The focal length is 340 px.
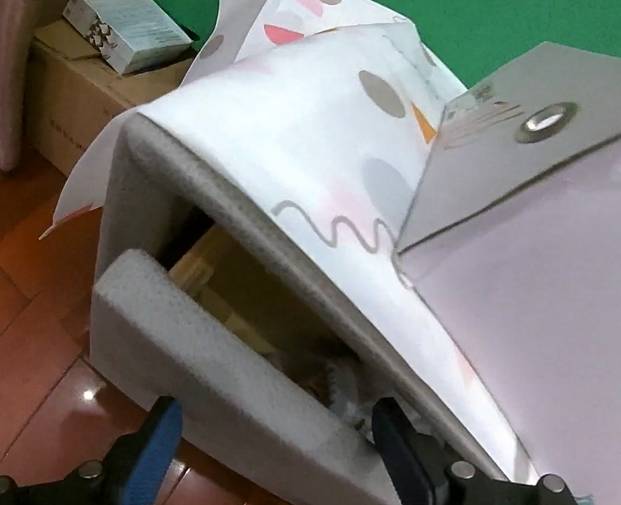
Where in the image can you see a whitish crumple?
(352,397)

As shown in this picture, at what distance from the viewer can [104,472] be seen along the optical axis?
0.058 m

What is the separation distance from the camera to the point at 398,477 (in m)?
0.081

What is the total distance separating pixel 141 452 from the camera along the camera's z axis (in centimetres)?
6.9

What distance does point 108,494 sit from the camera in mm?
51

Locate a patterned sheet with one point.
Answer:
(307, 110)

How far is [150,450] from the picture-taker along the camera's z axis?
0.073m

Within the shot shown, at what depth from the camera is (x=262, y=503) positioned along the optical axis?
8.53 inches

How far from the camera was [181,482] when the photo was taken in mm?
191

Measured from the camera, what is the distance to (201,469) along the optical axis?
20.3cm
